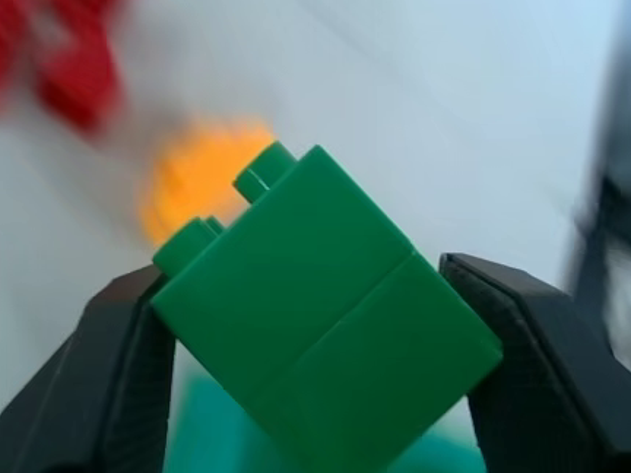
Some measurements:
### Measure the width of the green block at column 308, row 305 from the image. Answer in a sentence.
Edge to edge, the green block at column 308, row 305 spans 3.9cm.

